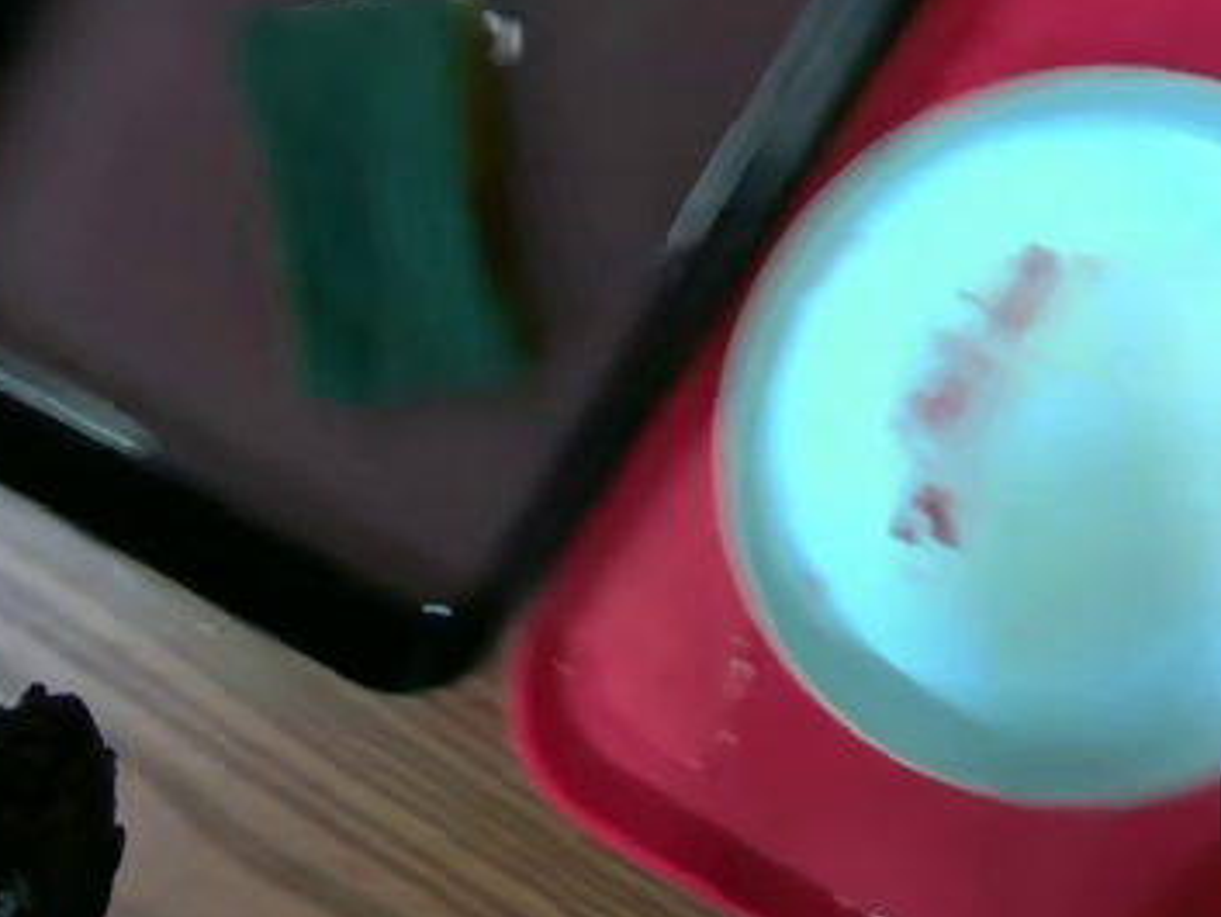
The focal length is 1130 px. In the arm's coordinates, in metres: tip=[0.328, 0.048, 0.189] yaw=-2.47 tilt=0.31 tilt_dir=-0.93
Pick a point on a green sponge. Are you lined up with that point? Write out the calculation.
Green sponge: pixel (364, 74)
Where the gripper would land: (659, 379)
Error right in the picture ≈ -0.067 m
Error up in the picture ≈ 0.074 m
Picture right, in the arm's axes = (cos(yaw), sin(yaw)) = (cos(-2.47), sin(-2.47)) = (-0.783, -0.622)
Picture up, in the arm's axes = (-sin(yaw), cos(yaw)) = (0.622, -0.783)
Move = error right · picture right + error up · picture up = -0.067 · (-0.783, -0.622) + 0.074 · (0.622, -0.783) = (0.098, -0.016) m
Goal = tip + move = (0.328, 0.048) + (0.098, -0.016) = (0.426, 0.032) m
Distance to move = √(0.098² + (-0.016)²) = 0.099 m
Lined up (within 0.02 m)? 0.099 ≥ 0.02, so no
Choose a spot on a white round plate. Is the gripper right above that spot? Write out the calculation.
White round plate: pixel (1094, 441)
Where the gripper would land: (659, 379)
Error right in the picture ≈ 0.116 m
Error up in the picture ≈ -0.017 m
Picture right, in the arm's axes = (cos(yaw), sin(yaw)) = (cos(-2.47), sin(-2.47)) = (-0.783, -0.622)
Picture up, in the arm's axes = (-sin(yaw), cos(yaw)) = (0.622, -0.783)
Move = error right · picture right + error up · picture up = 0.116 · (-0.783, -0.622) + (-0.017) · (0.622, -0.783) = (-0.101, -0.059) m
Goal = tip + move = (0.328, 0.048) + (-0.101, -0.059) = (0.227, -0.011) m
Distance to move = √((-0.101)² + (-0.059)²) = 0.117 m
Lined up (within 0.02 m)? 0.117 ≥ 0.02, so no
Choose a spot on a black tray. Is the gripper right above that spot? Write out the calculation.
Black tray: pixel (1, 406)
Where the gripper would land: (659, 379)
Error right in the picture ≈ -0.169 m
Error up in the picture ≈ -0.009 m
Picture right, in the arm's axes = (cos(yaw), sin(yaw)) = (cos(-2.47), sin(-2.47)) = (-0.783, -0.622)
Picture up, in the arm's axes = (-sin(yaw), cos(yaw)) = (0.622, -0.783)
Move = error right · picture right + error up · picture up = -0.169 · (-0.783, -0.622) + (-0.009) · (0.622, -0.783) = (0.127, 0.112) m
Goal = tip + move = (0.328, 0.048) + (0.127, 0.112) = (0.455, 0.160) m
Distance to move = √(0.127² + 0.112²) = 0.169 m
Lined up (within 0.02 m)? 0.169 ≥ 0.02, so no
